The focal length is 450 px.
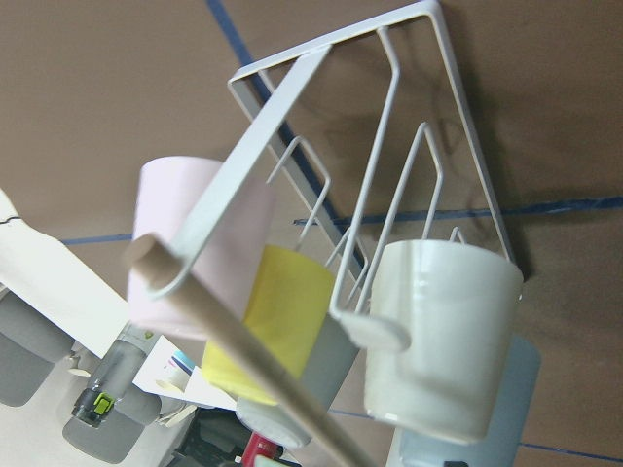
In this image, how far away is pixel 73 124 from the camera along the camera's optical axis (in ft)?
1.27

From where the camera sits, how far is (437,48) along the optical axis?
0.24m

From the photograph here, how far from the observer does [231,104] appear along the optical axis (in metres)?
0.31

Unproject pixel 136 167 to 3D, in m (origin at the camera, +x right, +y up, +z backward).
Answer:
(-0.156, 0.061, -0.404)

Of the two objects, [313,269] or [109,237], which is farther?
[109,237]

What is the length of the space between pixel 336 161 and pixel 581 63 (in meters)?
0.15

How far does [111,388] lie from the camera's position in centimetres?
80.6

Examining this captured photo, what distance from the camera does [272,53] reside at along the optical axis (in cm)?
27.3

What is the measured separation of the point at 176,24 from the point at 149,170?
10.7cm

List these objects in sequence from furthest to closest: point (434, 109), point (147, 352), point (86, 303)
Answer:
point (86, 303)
point (147, 352)
point (434, 109)

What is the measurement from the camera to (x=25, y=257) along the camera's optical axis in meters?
0.95

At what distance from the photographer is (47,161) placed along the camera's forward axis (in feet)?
1.47

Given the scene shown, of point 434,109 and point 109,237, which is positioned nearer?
point 434,109

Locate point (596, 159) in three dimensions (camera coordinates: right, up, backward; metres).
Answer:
(0.160, 0.043, -0.253)

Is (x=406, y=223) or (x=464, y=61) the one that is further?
(x=406, y=223)

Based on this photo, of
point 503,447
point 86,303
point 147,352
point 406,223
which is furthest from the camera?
point 86,303

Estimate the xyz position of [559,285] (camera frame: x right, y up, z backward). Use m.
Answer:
(0.184, -0.037, -0.337)

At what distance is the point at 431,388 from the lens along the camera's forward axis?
7.66 inches

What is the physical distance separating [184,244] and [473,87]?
7.08 inches

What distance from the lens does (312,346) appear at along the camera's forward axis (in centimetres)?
28.2

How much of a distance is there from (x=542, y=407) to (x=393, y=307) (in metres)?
0.36

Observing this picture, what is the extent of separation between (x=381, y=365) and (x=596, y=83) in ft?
0.57

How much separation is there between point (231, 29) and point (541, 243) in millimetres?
247
